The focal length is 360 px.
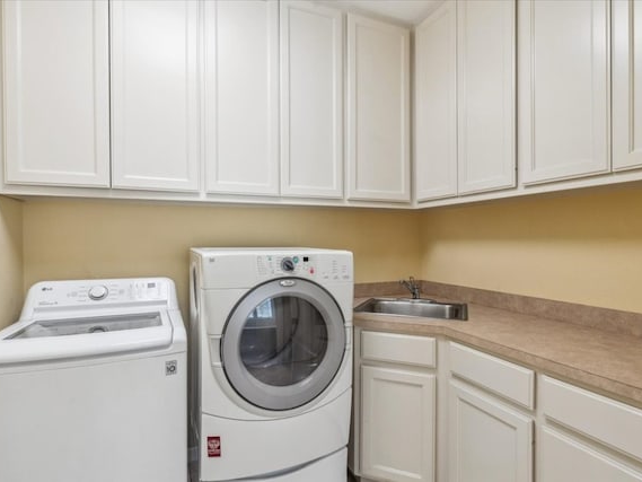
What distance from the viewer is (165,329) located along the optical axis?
1296mm

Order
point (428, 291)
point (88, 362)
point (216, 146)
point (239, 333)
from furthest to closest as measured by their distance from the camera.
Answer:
1. point (428, 291)
2. point (216, 146)
3. point (239, 333)
4. point (88, 362)

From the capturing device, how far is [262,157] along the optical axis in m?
1.82

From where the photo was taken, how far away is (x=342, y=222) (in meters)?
2.40

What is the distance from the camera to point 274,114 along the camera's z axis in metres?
1.84

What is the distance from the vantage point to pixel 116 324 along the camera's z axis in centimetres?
144

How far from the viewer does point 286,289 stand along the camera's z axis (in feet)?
4.97

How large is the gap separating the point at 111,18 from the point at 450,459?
8.00 feet

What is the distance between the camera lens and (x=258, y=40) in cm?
179

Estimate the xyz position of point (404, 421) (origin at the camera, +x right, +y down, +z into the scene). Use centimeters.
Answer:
(40, 86, 169)

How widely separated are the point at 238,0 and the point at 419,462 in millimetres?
2382

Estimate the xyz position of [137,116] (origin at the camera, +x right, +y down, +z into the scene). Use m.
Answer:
(-0.82, -0.56, 1.59)

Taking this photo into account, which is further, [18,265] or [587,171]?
[18,265]

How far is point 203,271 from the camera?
55.7 inches

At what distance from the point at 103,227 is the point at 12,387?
0.98 metres

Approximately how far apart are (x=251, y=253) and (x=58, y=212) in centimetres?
109

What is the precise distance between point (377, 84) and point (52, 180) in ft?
5.56

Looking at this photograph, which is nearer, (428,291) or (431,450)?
(431,450)

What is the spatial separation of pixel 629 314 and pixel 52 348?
2.13 meters

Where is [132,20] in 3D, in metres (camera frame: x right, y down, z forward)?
(-0.83, -0.97, 1.57)

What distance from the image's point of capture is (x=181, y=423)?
125cm

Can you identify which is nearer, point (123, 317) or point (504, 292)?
point (123, 317)

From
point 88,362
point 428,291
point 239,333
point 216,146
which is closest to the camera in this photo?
point 88,362
